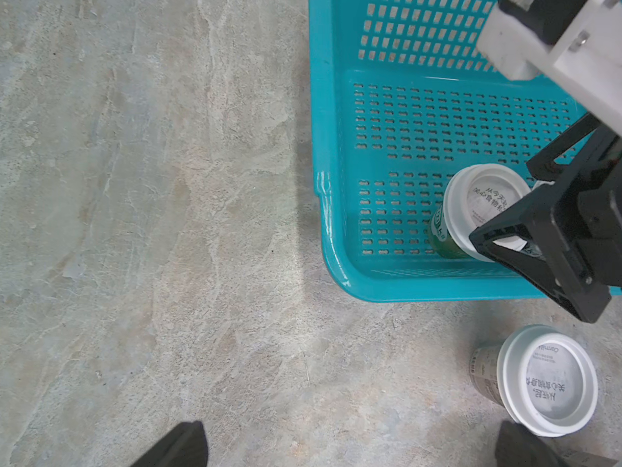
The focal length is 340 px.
The teal basket located at 321,132 sits, compared with the white-lidded yogurt cup located at 482,206, to the left in the photo.
Vertical direction of the white-lidded yogurt cup located at 482,206 from the teal basket located at 321,132 in the frame: down
